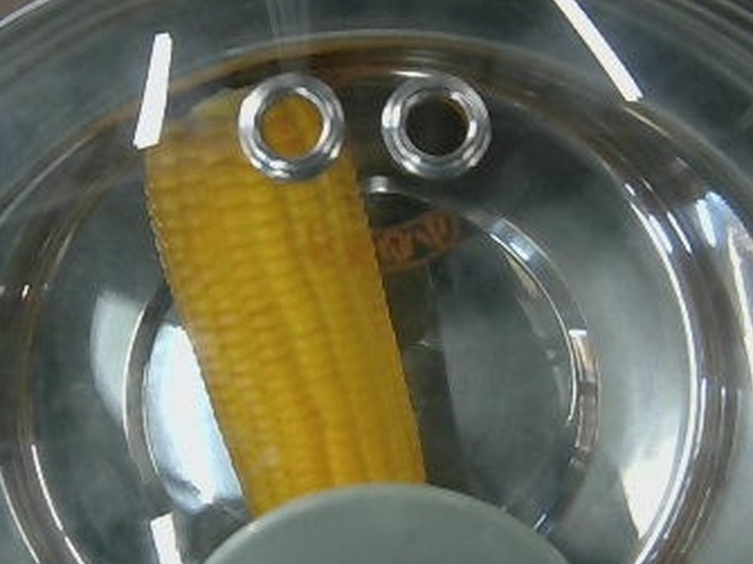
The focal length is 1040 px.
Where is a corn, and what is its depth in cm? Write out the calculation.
Pixel: (270, 268)
Edges: (182, 320), (379, 273)
Apparent span = sqrt((379 - 182)**2 + (320 - 273)**2) = 203 px
Real span ~ 4.7 cm
Depth = focal length * real span / apparent span = 1040 * 4.7 / 203 = 24.1 cm
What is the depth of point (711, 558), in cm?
27.3
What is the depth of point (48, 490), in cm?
27.6
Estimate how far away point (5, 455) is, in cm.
26.5
